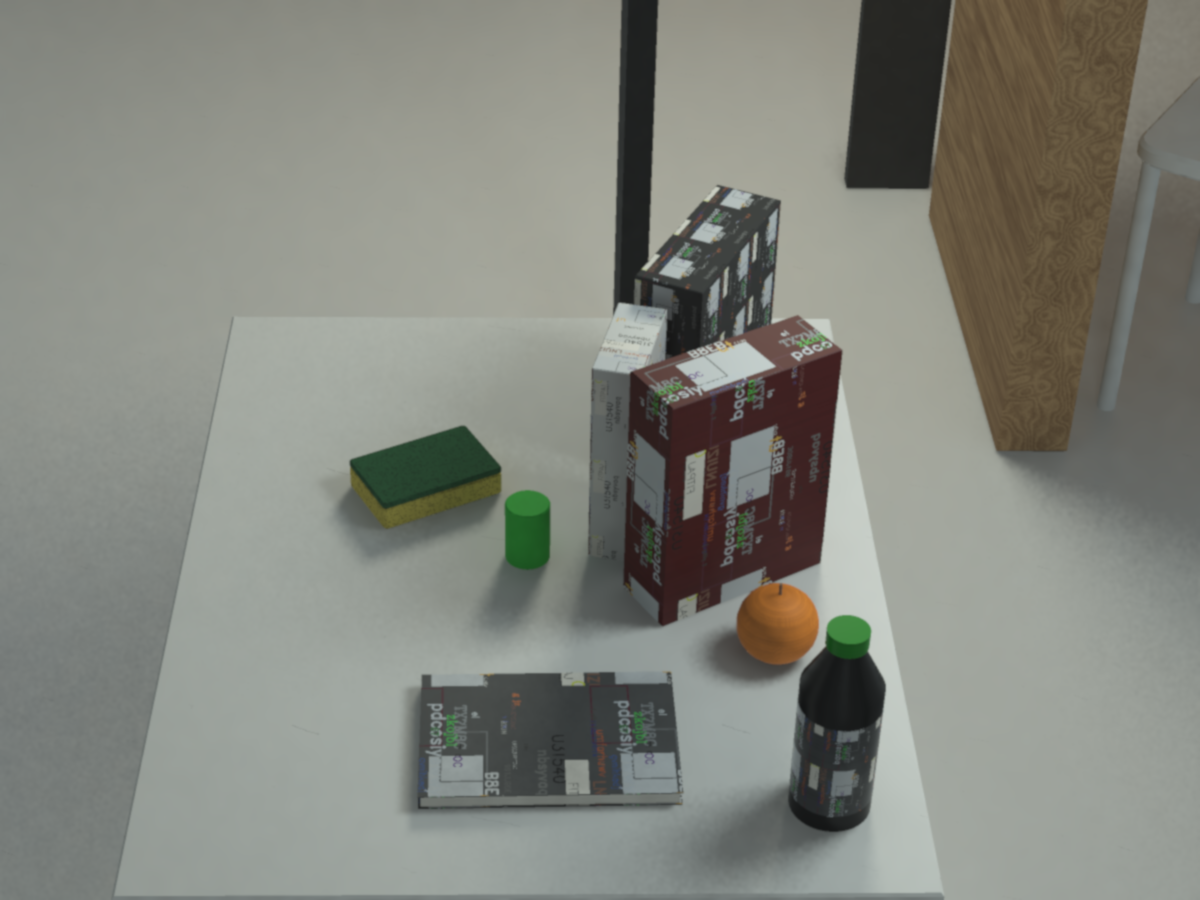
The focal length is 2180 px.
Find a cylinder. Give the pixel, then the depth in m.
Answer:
(527,529), 1.742 m

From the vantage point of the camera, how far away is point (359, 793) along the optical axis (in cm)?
156.1

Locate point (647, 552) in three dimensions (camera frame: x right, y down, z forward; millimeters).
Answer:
(37, 80, 1696)

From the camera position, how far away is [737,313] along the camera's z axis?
6.004 ft

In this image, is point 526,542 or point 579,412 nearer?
point 526,542

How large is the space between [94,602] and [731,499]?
5.032ft

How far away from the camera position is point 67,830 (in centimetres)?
263.8

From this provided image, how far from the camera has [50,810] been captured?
8.742ft

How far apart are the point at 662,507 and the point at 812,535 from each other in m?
0.164

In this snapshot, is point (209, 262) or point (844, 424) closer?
point (844, 424)

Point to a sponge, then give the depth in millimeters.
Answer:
(425,476), 1821 millimeters

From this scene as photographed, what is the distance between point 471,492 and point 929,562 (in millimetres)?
1386

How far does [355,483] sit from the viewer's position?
1839 mm

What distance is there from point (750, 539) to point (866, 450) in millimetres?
1611

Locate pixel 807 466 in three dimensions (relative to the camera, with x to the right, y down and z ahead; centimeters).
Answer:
(16.2, 1.3, 170.7)

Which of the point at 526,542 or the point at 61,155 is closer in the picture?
the point at 526,542

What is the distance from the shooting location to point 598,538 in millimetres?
1770

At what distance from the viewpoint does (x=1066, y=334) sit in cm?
317.8

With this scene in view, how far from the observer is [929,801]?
2706 mm
